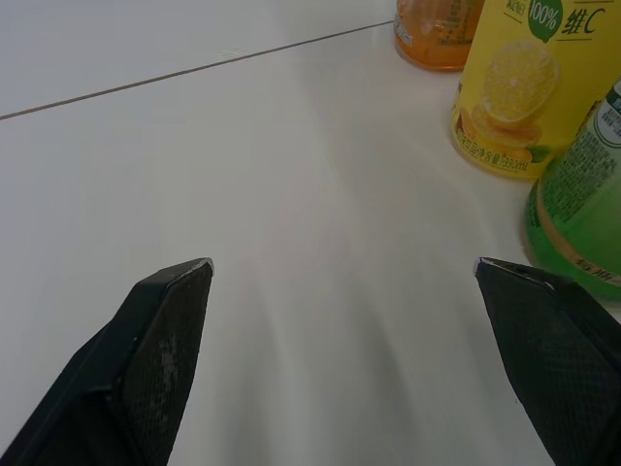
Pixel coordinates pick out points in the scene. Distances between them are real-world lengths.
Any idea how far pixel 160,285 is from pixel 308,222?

I'd say 3.8 inches.

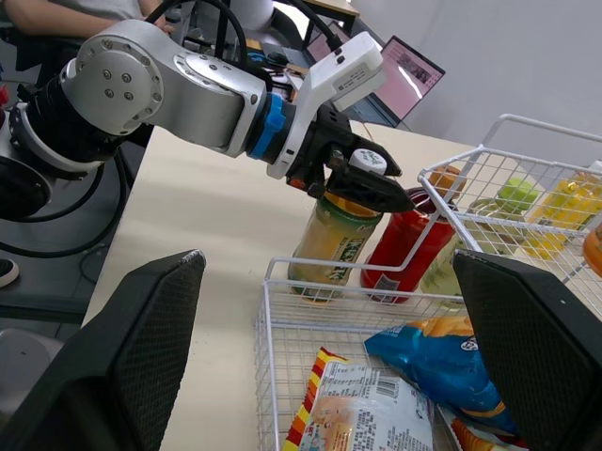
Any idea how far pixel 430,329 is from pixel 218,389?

I'd say 6.5 inches.

